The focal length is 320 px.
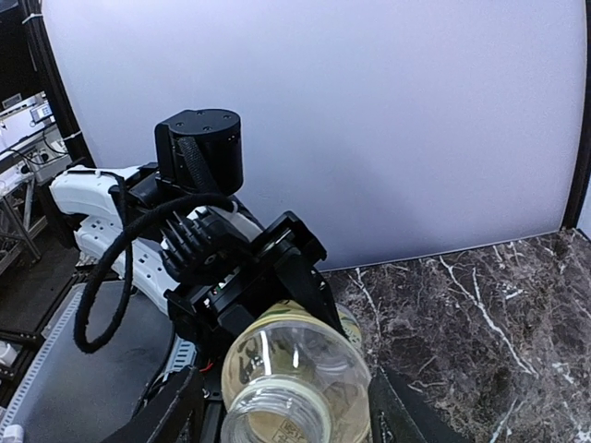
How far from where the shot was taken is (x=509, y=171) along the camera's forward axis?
495mm

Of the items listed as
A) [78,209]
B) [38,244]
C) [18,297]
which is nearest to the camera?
[78,209]

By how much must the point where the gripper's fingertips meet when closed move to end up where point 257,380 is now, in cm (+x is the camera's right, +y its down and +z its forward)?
(-1.0, 0.1, 0.2)

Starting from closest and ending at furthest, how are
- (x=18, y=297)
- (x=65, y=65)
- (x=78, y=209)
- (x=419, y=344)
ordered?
(x=78, y=209)
(x=419, y=344)
(x=65, y=65)
(x=18, y=297)

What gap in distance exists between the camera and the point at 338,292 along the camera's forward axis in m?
0.535

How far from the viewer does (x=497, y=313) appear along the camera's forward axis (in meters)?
0.406

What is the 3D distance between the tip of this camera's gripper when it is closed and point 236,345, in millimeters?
29

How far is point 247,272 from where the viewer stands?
0.203 meters

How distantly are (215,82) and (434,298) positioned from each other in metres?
0.494

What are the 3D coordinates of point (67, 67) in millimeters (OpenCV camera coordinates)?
(-403, -284, 437)

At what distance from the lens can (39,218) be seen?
9.322 feet

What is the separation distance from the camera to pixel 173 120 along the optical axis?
0.761ft

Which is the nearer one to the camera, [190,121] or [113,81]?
[190,121]

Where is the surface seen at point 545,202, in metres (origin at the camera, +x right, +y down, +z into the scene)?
(0.555, -0.042, 0.522)

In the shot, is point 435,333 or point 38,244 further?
point 38,244

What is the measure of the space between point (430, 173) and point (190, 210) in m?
0.482

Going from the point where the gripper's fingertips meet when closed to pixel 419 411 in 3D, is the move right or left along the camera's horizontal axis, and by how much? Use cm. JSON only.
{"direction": "right", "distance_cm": 3.2}

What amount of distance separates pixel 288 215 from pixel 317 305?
0.068 meters

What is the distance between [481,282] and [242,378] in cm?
50.5

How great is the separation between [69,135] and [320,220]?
0.512 m

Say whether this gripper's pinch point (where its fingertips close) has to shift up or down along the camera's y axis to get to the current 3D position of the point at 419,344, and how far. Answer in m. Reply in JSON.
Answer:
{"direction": "down", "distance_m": 0.125}

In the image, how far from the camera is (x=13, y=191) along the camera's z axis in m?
2.423

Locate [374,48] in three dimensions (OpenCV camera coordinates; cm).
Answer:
(13.0, -25.9, 41.1)

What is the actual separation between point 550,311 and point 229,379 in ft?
1.715

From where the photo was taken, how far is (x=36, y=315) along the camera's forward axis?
176.7 cm

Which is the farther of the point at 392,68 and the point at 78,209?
the point at 392,68

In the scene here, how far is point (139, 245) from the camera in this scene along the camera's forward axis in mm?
417
